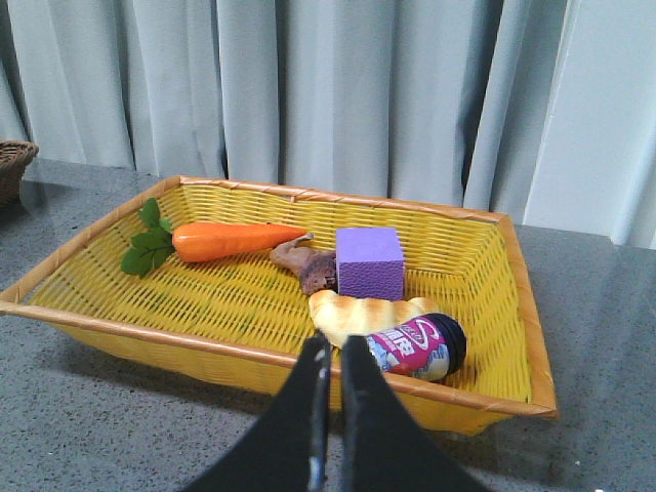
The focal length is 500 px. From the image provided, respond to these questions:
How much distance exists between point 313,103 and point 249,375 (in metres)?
0.442

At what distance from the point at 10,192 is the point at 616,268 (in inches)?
29.65

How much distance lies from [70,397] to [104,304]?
9.2 centimetres

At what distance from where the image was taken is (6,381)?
0.382 meters

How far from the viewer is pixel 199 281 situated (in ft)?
1.654

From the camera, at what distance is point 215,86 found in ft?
2.247

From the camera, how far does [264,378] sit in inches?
13.54

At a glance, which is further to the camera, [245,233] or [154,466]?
[245,233]

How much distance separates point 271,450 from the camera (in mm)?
69

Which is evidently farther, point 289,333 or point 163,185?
point 163,185

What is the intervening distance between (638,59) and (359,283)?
42.3 centimetres

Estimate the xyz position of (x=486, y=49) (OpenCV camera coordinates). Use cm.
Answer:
(18.6, -22.4, 61.0)

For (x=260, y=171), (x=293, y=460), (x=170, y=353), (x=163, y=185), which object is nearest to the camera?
(x=293, y=460)

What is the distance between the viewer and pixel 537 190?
66.9cm

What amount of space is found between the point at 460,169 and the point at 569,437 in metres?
0.388

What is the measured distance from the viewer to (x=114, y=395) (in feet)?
1.236

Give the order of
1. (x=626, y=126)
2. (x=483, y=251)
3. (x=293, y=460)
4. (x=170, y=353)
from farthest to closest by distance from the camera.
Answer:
1. (x=626, y=126)
2. (x=483, y=251)
3. (x=170, y=353)
4. (x=293, y=460)

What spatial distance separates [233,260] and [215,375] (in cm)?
19.5

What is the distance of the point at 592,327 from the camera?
1.600ft

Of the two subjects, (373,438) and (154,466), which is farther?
(154,466)

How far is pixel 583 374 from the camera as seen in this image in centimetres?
42.5

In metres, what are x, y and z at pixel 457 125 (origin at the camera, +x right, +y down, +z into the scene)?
(0.161, -0.140, 0.644)

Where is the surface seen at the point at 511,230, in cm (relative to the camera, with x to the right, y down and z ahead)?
(17.6, -0.5, 49.1)
